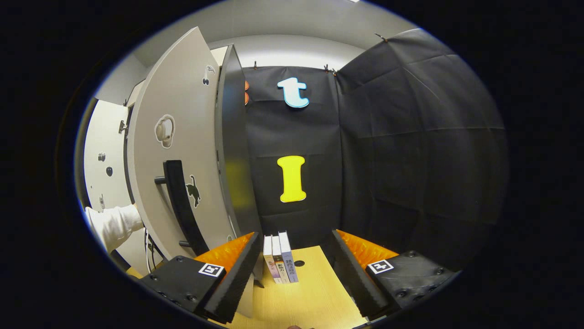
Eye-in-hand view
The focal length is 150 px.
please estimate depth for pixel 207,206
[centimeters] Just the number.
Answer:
25.0
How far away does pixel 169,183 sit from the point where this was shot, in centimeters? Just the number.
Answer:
11.1
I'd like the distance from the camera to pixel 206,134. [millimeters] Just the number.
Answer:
284
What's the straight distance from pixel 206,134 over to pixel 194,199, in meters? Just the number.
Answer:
0.171
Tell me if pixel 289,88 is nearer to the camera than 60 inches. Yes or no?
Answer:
yes
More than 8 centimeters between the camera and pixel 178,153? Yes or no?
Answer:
yes
